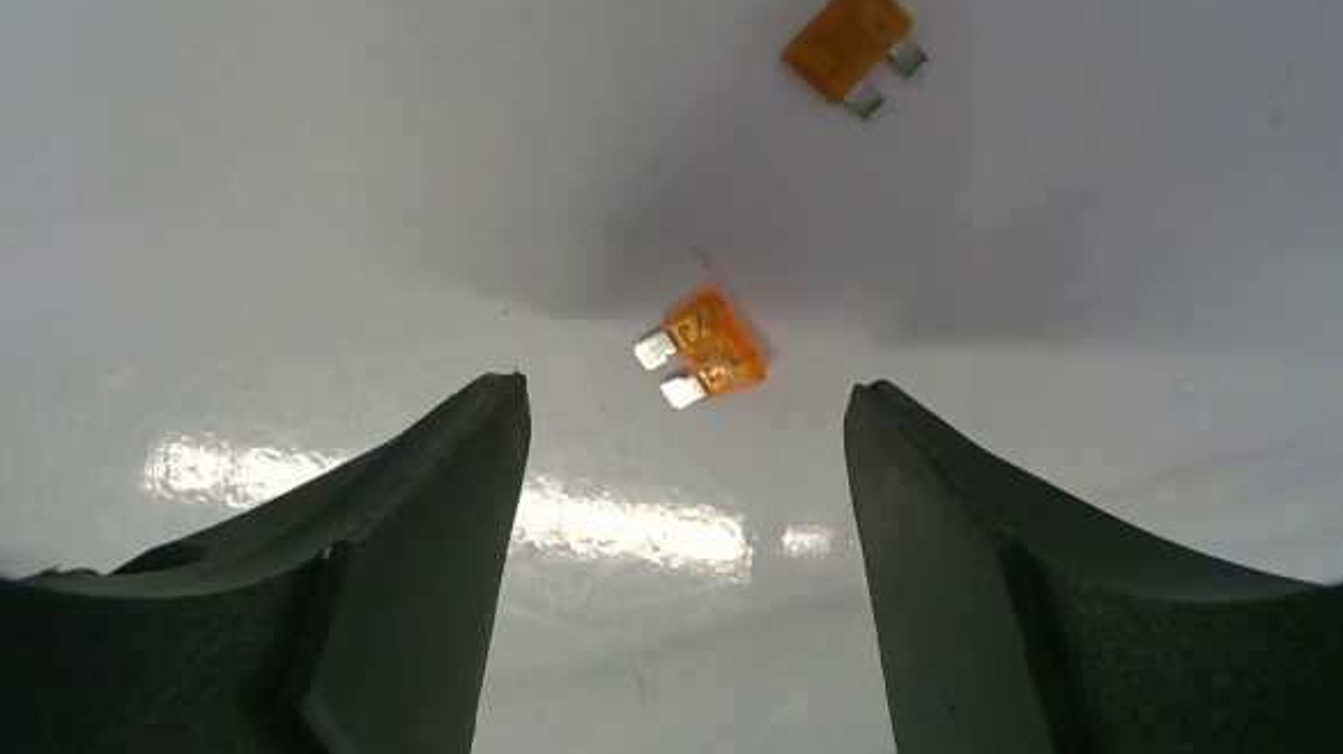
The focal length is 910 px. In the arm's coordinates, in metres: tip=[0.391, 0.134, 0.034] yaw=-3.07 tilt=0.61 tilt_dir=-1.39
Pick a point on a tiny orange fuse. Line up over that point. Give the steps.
Tiny orange fuse: pixel (704, 334)
Spot straight below the gripper: (681, 358)
Gap right in the image ≈ 0.004 m
Gap up in the image ≈ 0.005 m
Image right, in the arm's axes = (cos(yaw), sin(yaw)) = (cos(-3.07), sin(-3.07)) = (-0.997, -0.072)
Image up, in the arm's axes = (-sin(yaw), cos(yaw)) = (0.072, -0.997)
Move = gap right × image right + gap up × image up = 0.004 × (-0.997, -0.072) + 0.005 × (0.072, -0.997) = (-0.004, -0.005) m
New position = tip + move = (0.391, 0.134) + (-0.004, -0.005) = (0.387, 0.129) m
Distance to move = √((-0.004)² + (-0.005)²) = 0.006 m
Lined up before the move (within 0.02 m)? 0.006 < 0.02, so yes
